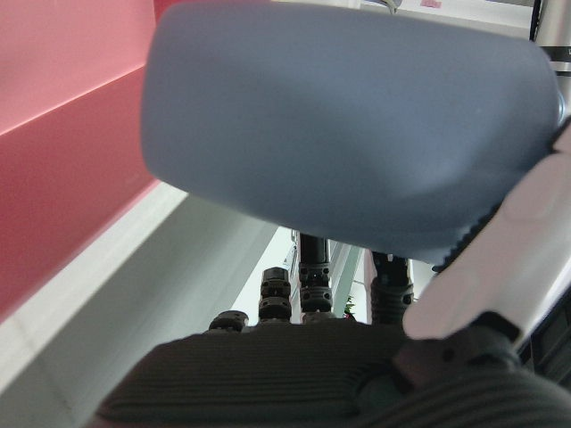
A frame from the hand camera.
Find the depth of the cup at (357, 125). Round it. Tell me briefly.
From the lens, the cup at (357, 125) is about 10cm away.
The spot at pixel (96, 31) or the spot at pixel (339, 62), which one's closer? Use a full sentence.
Of the spot at pixel (339, 62) and the spot at pixel (96, 31), the camera is closer to the spot at pixel (339, 62).
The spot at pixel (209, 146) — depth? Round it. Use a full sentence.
The spot at pixel (209, 146) has a depth from the camera of 11cm.
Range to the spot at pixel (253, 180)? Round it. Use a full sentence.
The spot at pixel (253, 180) has a depth from the camera of 12cm.
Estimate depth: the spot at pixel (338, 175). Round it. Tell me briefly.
The spot at pixel (338, 175) is at a depth of 11cm.
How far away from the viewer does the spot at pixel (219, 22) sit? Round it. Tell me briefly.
The depth of the spot at pixel (219, 22) is 11cm.
